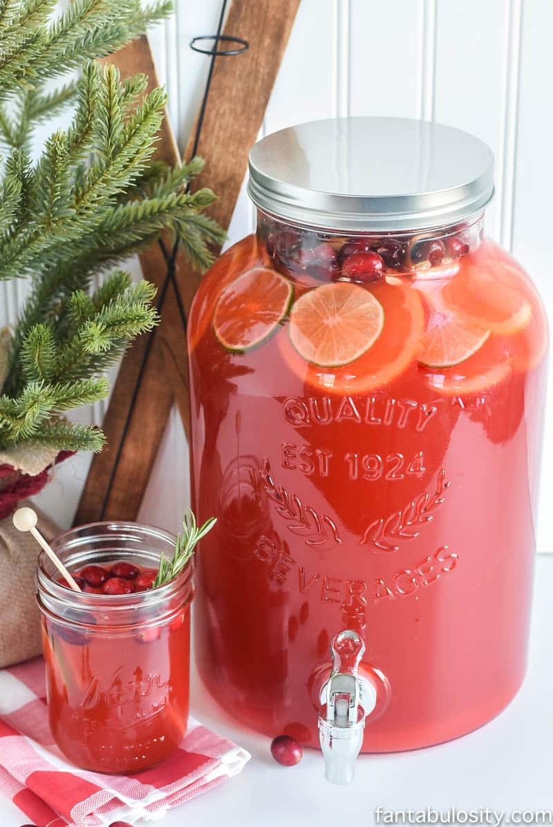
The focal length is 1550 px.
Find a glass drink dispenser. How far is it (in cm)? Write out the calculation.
Pixel: (368, 445)
Opposite edges: (348, 777), (368, 117)
Size in the image = √((368 - 348)² + (777 - 117)²) = 660 px
Physical size ≈ 31.3 cm
Depth = focal length × physical size / size in the image = 1550 × 31.3 / 660 = 73.5 cm
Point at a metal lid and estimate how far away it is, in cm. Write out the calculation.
Pixel: (372, 173)
Opposite edges: (251, 173), (493, 175)
Size in the image = √((493 - 251)² + (175 - 173)²) = 242 px
Physical size ≈ 11.3 cm
Depth = focal length × physical size / size in the image = 1550 × 11.3 / 242 = 72.4 cm
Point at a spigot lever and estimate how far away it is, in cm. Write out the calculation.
Pixel: (342, 709)
Opposite edges: (339, 783), (348, 629)
Size in the image = √((348 - 339)² + (783 - 629)²) = 154 px
Physical size ≈ 7.1 cm
Depth = focal length × physical size / size in the image = 1550 × 7.1 / 154 = 71.5 cm
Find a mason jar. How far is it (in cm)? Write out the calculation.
Pixel: (116, 651)
Opposite edges: (108, 524), (124, 772)
Size in the image = √((124 - 108)² + (772 - 524)²) = 249 px
Physical size ≈ 12.1 cm
Depth = focal length × physical size / size in the image = 1550 × 12.1 / 249 = 75.3 cm
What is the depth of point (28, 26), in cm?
68.3
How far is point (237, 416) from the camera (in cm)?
73.8
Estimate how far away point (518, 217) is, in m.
0.855
